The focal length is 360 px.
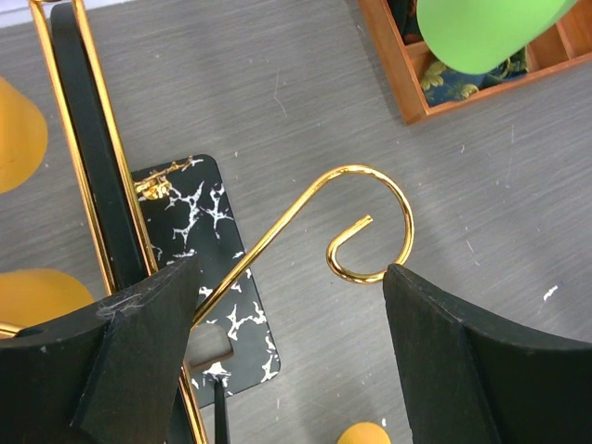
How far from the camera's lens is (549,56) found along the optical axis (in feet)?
1.745

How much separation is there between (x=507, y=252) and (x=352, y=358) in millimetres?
273

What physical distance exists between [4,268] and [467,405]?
444 mm

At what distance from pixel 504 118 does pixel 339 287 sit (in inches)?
13.98

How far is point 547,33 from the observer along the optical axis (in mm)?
523

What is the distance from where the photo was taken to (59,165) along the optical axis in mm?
388

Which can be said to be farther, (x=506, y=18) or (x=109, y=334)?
(x=506, y=18)

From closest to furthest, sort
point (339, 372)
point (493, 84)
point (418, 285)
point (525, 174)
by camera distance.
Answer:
point (418, 285), point (339, 372), point (493, 84), point (525, 174)

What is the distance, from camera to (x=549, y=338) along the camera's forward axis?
7.2cm

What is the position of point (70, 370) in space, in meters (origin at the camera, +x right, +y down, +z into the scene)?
(-0.040, 0.026, 0.064)

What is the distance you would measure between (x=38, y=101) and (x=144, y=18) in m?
0.152

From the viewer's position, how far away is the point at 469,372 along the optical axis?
0.076 meters

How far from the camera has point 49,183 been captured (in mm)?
384

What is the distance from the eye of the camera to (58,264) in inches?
14.95

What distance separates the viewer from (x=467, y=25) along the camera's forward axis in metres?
0.231

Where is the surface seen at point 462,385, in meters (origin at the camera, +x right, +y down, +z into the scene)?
(0.037, 0.036, 0.079)

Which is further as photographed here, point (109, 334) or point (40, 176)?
point (40, 176)

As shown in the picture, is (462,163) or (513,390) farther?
(462,163)

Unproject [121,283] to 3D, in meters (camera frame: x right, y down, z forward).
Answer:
(-0.066, 0.023, 0.137)

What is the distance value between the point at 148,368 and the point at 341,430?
41.1cm

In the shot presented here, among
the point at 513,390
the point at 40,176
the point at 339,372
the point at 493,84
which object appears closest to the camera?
the point at 513,390

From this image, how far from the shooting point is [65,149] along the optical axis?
0.391 meters

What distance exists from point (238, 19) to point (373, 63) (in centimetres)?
18.4
